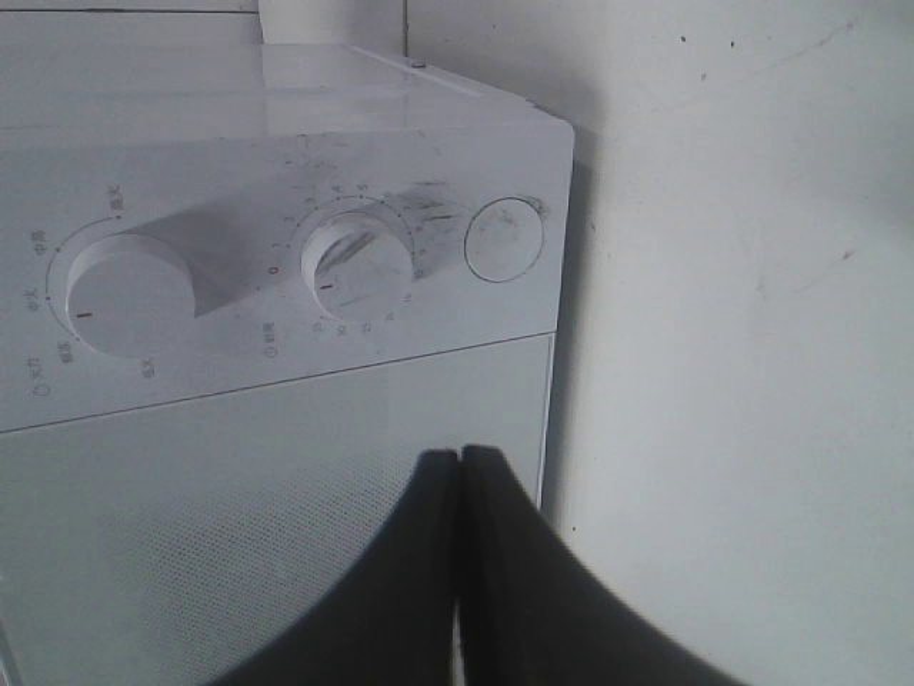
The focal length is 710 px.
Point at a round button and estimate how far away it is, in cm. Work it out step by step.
Position in the image: (506, 232)
Endpoints: (504, 199), (504, 280)
Size in the image = 280 - 199 = 81 px
Actual size ≈ 3.4 cm
Distance from the camera = focal length * actual size / size in the image = 710 * 3.4 / 81 = 29.8 cm
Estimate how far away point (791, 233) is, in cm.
21.0
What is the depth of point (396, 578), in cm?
7.8
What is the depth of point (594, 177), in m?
0.30
